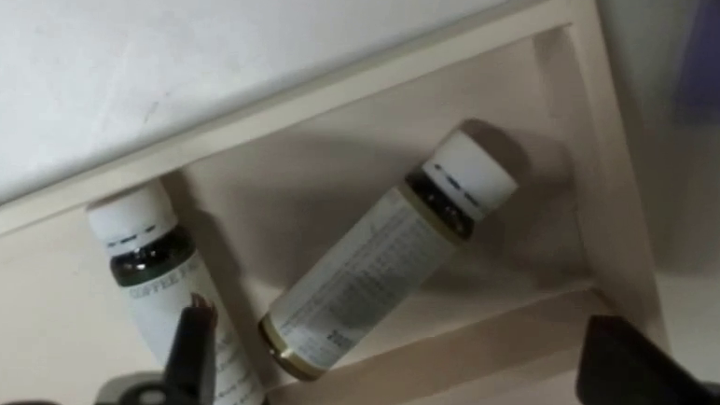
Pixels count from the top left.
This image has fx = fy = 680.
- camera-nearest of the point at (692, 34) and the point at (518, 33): the point at (518, 33)
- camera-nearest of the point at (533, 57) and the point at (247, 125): the point at (247, 125)
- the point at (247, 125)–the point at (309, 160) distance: 3.2 cm
